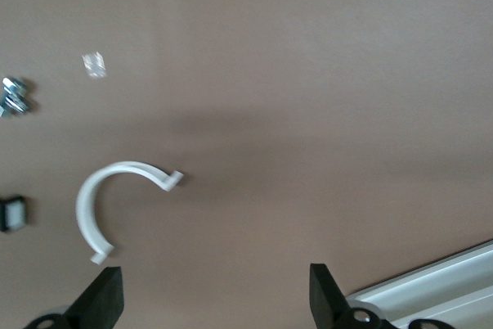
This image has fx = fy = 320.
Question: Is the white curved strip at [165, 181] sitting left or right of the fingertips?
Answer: left

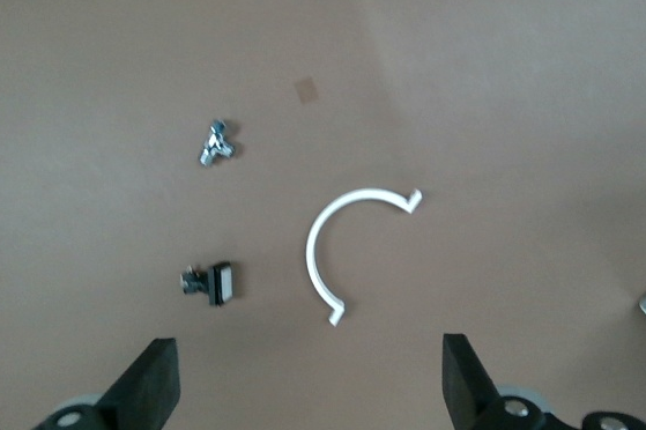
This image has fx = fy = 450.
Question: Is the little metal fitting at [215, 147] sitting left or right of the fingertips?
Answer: left

